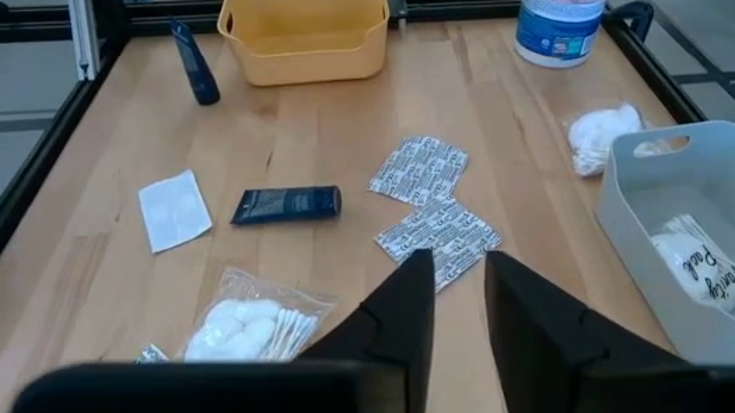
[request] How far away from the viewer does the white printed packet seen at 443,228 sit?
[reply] Approx. 43.4 cm
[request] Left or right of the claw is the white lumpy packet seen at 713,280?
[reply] Right
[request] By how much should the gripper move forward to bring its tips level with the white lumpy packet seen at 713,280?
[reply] Approx. 22.6 cm
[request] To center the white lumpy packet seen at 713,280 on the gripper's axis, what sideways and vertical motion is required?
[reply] Right 22.9 cm, then down 14.1 cm
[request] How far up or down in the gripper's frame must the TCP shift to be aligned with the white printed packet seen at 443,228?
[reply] Down 12.7 cm
